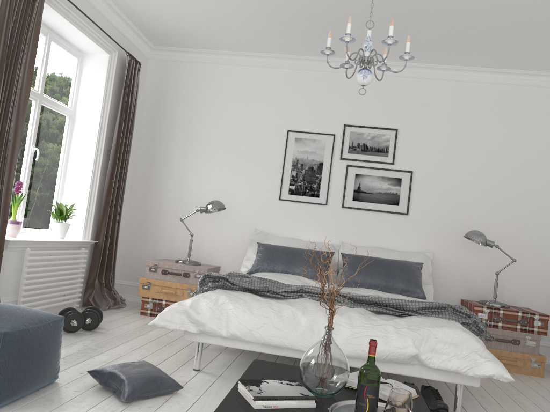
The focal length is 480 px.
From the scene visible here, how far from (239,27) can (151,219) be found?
7.82 feet

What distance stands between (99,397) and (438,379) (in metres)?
1.95

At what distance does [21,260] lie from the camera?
390 cm

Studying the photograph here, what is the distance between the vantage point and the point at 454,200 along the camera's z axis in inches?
202

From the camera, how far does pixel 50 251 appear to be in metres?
4.08

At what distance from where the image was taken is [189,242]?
16.5ft

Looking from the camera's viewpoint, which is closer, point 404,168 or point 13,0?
point 13,0

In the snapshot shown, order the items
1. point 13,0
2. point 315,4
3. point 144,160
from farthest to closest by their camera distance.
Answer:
1. point 144,160
2. point 315,4
3. point 13,0

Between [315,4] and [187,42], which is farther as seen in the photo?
[187,42]

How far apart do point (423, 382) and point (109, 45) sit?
4.28m

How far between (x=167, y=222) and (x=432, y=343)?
3.54 meters

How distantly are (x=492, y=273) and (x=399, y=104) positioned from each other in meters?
2.07

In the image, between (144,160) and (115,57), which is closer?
(115,57)

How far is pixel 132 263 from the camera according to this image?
18.4 feet

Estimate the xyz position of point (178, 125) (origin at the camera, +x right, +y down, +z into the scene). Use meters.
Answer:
(-1.14, -0.95, 5.65)

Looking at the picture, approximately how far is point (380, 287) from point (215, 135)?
257 centimetres

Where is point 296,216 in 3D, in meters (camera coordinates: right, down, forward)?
(0.25, 0.12, 5.37)

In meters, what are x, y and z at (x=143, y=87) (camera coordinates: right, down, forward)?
(-1.58, -1.42, 5.73)

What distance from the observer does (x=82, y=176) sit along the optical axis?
16.0 ft

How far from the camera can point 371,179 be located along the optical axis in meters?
5.28

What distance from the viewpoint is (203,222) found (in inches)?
217

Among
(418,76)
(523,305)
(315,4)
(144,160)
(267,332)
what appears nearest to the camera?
(267,332)

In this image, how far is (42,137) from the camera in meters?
4.53
